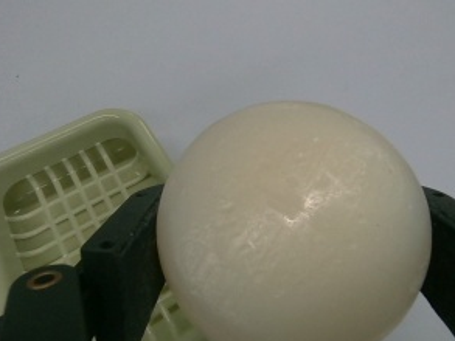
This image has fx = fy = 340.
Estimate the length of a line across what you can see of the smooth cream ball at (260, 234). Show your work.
Real size: about 6.0 cm
Edge pixels: (159, 234), (430, 234)
Apparent size = 430 - 159 = 271 px
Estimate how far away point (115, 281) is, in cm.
6.6
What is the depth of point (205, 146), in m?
0.079
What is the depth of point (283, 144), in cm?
7.4
